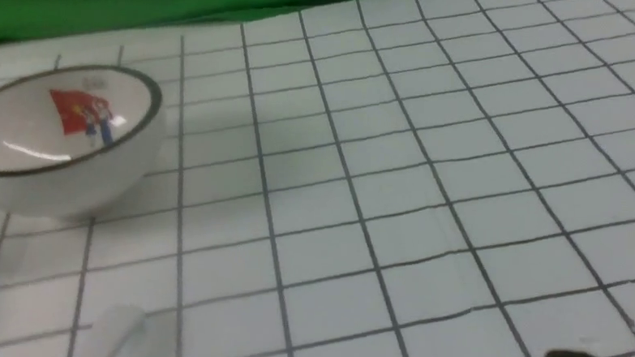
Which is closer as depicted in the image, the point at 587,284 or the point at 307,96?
the point at 587,284

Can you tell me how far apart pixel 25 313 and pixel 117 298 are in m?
0.043

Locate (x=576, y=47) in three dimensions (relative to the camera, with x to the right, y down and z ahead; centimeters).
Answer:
(18.5, -9.4, 51.7)

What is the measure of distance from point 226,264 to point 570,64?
28.1cm

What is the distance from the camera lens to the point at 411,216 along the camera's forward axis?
38.1 centimetres

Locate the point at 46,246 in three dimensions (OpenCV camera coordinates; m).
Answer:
(-0.141, 0.036, 0.401)

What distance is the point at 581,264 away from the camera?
0.334 metres

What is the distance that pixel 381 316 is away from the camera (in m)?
0.326

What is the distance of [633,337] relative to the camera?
0.294 metres

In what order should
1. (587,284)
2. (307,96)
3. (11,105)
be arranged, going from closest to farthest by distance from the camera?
(587,284), (11,105), (307,96)

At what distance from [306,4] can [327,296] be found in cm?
35.5

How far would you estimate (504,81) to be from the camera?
488 millimetres

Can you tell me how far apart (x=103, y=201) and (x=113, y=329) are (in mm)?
76

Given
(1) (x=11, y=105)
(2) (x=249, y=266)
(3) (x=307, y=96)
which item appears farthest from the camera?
(3) (x=307, y=96)

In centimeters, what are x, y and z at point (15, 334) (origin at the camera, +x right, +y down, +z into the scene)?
(-13.8, 7.2, 34.9)

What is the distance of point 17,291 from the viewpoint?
0.375 meters

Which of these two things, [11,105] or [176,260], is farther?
[11,105]

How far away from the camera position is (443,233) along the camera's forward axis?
0.366m

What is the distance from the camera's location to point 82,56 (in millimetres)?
595

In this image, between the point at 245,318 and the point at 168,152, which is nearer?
the point at 245,318

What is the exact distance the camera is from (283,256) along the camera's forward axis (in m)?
0.369

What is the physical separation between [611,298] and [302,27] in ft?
1.174

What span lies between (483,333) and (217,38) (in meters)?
0.369
